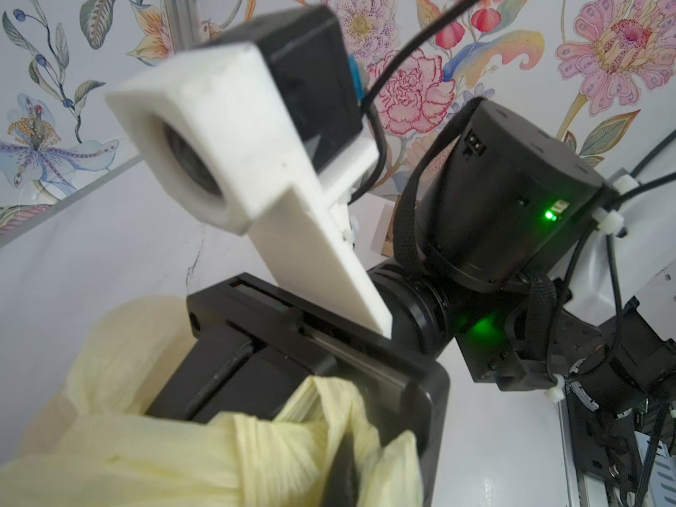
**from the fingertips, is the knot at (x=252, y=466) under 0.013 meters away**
No

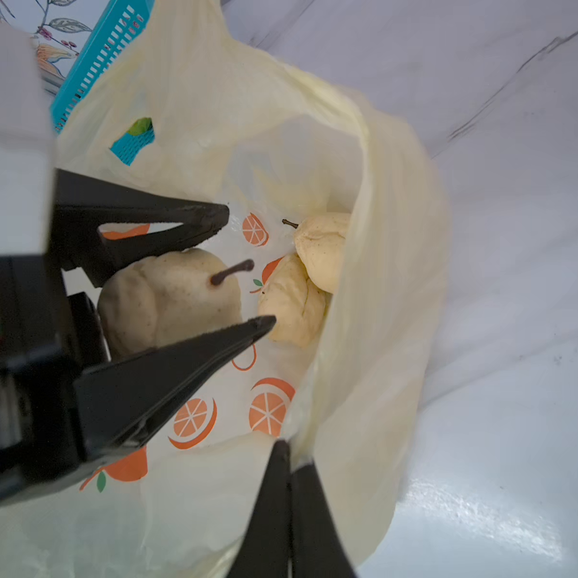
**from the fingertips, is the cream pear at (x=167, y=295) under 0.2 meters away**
Yes

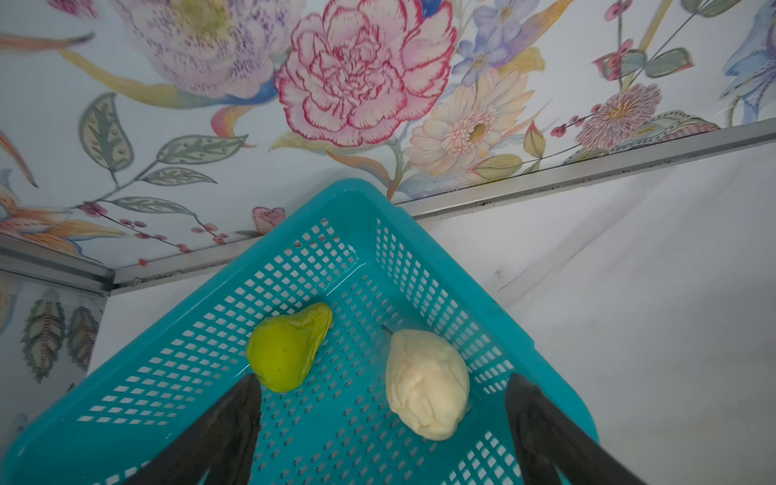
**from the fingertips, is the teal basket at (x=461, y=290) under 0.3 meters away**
Yes

